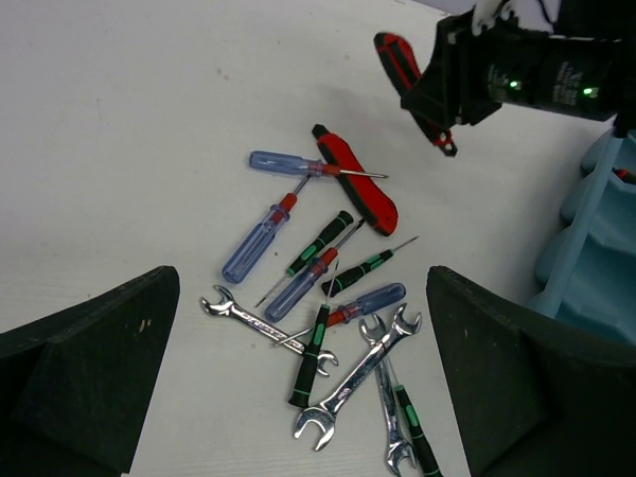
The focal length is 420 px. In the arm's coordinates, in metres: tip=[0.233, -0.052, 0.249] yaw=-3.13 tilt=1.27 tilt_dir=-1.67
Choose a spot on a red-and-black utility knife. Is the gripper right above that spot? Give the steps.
Red-and-black utility knife: at (395, 53)
Going straight down, the gripper lands at: (215, 344)
Offset right in the picture ≈ 0.154 m
Offset up in the picture ≈ 0.298 m
Picture right, in the arm's axes = (cos(yaw), sin(yaw)) = (cos(-3.13), sin(-3.13)) = (-1.000, -0.012)
Picture up, in the arm's axes = (-sin(yaw), cos(yaw)) = (0.012, -1.000)
Move = offset right × picture right + offset up × picture up = 0.154 × (-1.000, -0.012) + 0.298 × (0.012, -1.000) = (-0.150, -0.300) m
Target = tip + move = (0.233, -0.052) + (-0.150, -0.300) = (0.083, -0.352) m
Length of the move = √((-0.150)² + (-0.300)²) = 0.335 m
Lined up (within 0.02 m)? 0.335 ≥ 0.02, so no
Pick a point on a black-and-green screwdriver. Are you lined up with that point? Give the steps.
Black-and-green screwdriver: at (343, 219)
Going straight down, the gripper lands at: (215, 344)
Offset right in the picture ≈ 0.128 m
Offset up in the picture ≈ 0.137 m
Picture right, in the arm's axes = (cos(yaw), sin(yaw)) = (cos(-3.13), sin(-3.13)) = (-1.000, -0.012)
Picture up, in the arm's axes = (-sin(yaw), cos(yaw)) = (0.012, -1.000)
Move = offset right × picture right + offset up × picture up = 0.128 × (-1.000, -0.012) + 0.137 × (0.012, -1.000) = (-0.126, -0.139) m
Target = tip + move = (0.233, -0.052) + (-0.126, -0.139) = (0.107, -0.191) m
Length of the move = √((-0.126)² + (-0.139)²) = 0.188 m
Lined up (within 0.02 m)? 0.188 ≥ 0.02, so no
